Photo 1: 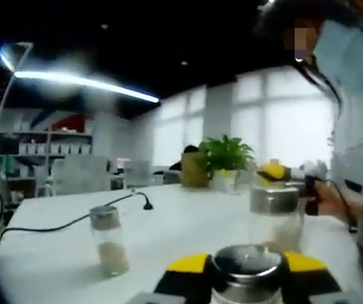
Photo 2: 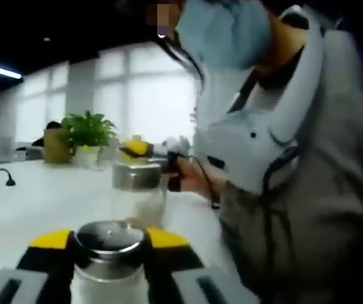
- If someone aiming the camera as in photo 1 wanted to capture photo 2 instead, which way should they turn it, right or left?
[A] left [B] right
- B
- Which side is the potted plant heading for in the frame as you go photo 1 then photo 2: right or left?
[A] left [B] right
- A
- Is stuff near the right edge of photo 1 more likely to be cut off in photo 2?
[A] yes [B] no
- B
